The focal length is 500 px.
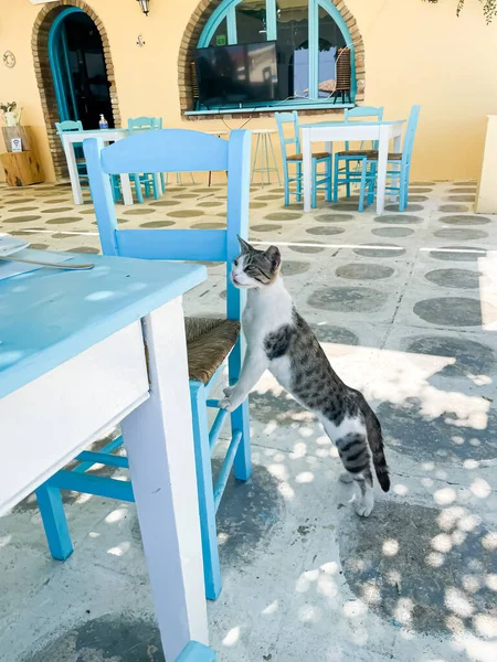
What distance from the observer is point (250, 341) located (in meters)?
1.29

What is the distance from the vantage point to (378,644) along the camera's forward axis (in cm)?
99

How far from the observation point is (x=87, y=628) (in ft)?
3.50

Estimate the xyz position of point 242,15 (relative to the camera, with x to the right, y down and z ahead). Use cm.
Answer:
(-9, -462, 734)

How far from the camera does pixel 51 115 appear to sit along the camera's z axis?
8.47 meters

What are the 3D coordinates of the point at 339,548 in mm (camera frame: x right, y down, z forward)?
(224, 535, 1230)

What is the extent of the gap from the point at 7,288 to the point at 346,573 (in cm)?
97

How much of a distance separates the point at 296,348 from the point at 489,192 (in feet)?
13.9

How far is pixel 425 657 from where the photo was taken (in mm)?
967

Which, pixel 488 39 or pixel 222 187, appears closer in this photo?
pixel 488 39

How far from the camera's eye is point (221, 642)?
3.34ft

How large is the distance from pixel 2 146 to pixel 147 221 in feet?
18.5

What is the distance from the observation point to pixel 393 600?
1088mm

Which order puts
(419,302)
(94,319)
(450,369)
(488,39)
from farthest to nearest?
(488,39) > (419,302) > (450,369) > (94,319)

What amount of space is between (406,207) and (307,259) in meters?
2.16

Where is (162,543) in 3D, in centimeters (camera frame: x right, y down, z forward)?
(-14, 34, 80)

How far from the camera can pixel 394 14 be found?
20.6 feet

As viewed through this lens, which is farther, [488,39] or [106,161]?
[488,39]

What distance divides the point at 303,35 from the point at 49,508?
25.0ft

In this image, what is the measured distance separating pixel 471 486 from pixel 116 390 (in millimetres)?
1188

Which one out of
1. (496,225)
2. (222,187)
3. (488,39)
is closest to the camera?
(496,225)

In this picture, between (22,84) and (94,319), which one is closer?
(94,319)

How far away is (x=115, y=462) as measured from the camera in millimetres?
1118
